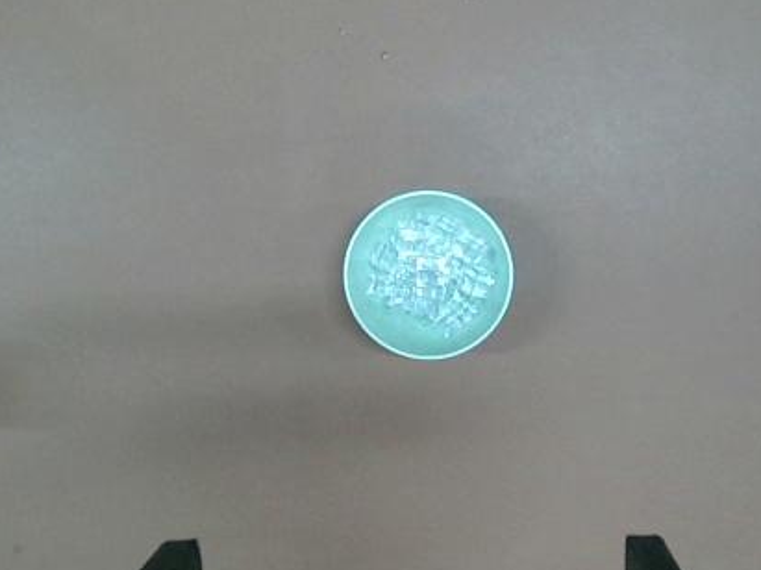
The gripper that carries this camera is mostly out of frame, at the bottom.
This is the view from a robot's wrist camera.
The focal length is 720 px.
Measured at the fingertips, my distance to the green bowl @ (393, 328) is 44cm.
